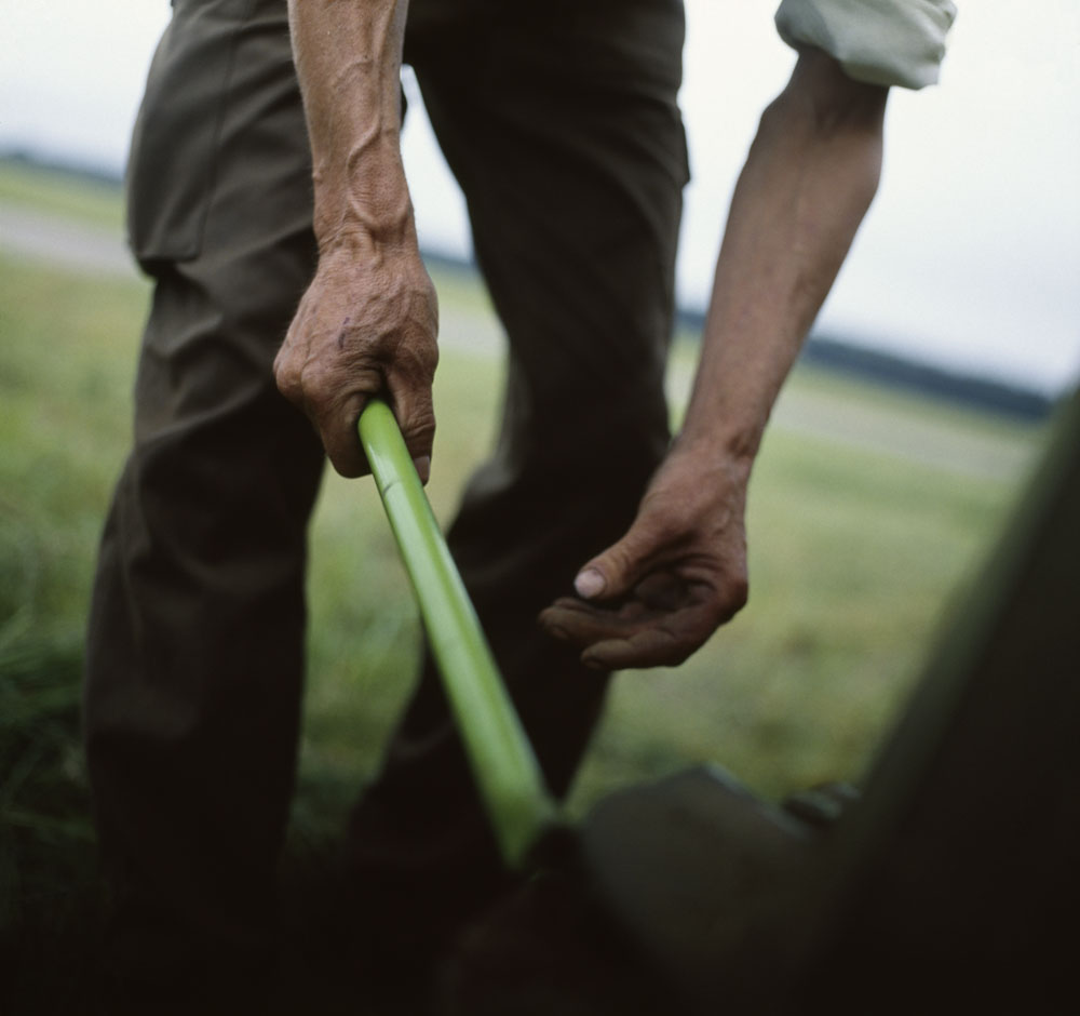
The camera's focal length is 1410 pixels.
> How wide is the green shaft from the gripper's point of view (mm)?
29 mm.
> Estimate the camera's range to the green shaft. In mm, please.
818 mm.
